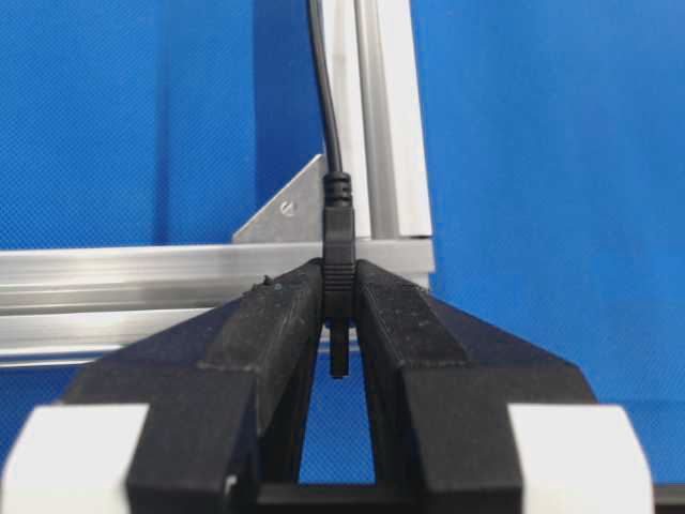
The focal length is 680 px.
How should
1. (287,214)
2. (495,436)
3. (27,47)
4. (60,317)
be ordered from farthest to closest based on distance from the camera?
(27,47) → (287,214) → (60,317) → (495,436)

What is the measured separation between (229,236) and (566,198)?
0.12m

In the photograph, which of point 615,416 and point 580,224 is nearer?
point 615,416

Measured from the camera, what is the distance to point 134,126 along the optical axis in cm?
23.7

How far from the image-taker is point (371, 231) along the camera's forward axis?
21.9 cm

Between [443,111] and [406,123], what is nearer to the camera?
[406,123]

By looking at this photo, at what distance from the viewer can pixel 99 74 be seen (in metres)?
0.24

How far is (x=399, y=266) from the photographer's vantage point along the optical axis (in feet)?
0.68

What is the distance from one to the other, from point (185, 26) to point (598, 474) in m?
0.23

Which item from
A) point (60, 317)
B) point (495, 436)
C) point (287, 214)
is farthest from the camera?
point (287, 214)

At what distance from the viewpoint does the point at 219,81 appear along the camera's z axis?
246mm

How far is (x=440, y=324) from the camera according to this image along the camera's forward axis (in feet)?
0.32

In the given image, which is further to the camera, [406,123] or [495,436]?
[406,123]

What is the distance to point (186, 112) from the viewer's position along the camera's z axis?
241 mm

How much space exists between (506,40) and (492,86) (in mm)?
22

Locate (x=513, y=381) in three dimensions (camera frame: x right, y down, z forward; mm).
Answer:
(20, 14, 73)

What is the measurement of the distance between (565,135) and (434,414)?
0.21m

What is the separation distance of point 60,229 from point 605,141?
198mm

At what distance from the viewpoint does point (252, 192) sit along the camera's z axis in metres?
0.23

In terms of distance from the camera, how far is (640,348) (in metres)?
0.23

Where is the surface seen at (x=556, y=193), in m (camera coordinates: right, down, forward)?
(0.082, -0.022, 0.247)

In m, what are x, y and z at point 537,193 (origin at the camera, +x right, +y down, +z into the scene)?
(0.075, -0.021, 0.246)
